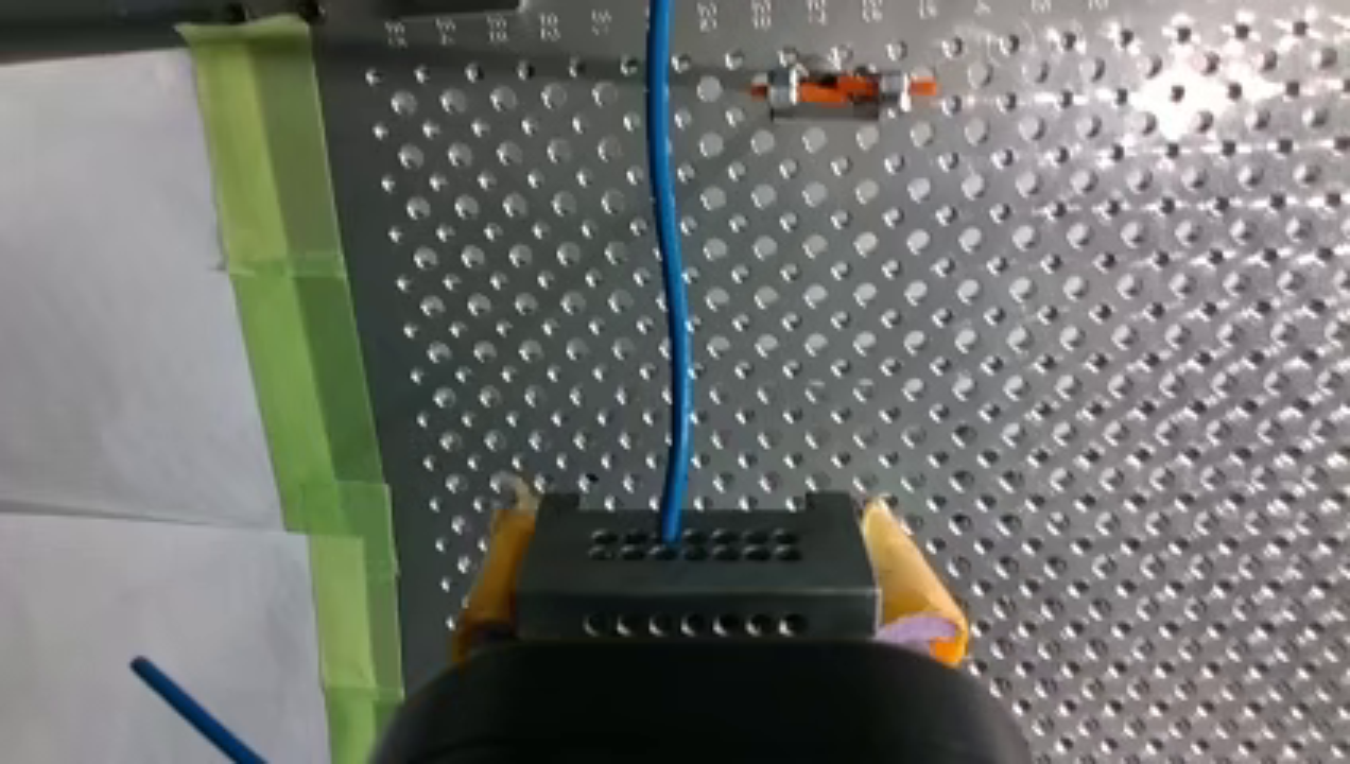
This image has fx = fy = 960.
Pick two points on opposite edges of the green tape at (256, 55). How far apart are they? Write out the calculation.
Actual size ≈ 5.0 cm
Opposite edges: (258, 396), (365, 375)
Size in the image = √((365 − 258)² + (396 − 375)²) = 109 px
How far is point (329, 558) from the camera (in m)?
0.446
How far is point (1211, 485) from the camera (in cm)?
39.8
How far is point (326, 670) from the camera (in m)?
0.466
